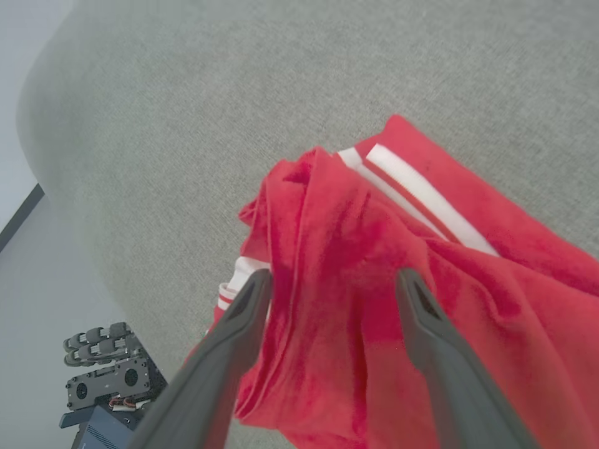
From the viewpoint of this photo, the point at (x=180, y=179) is 0.233 meters away.
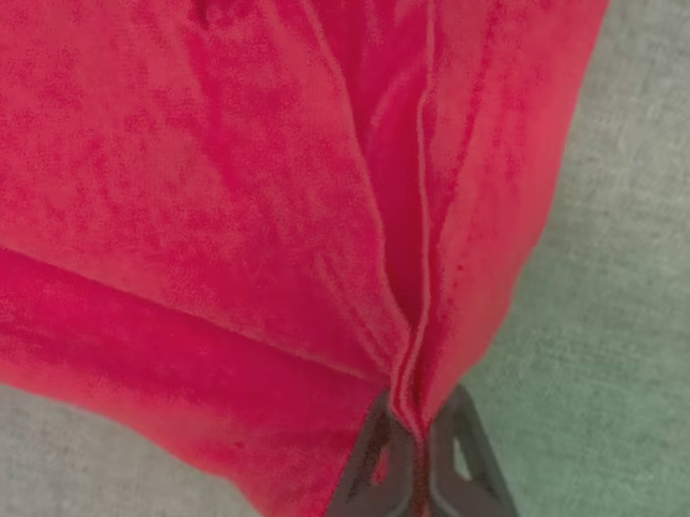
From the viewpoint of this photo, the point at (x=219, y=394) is 0.112 meters away.
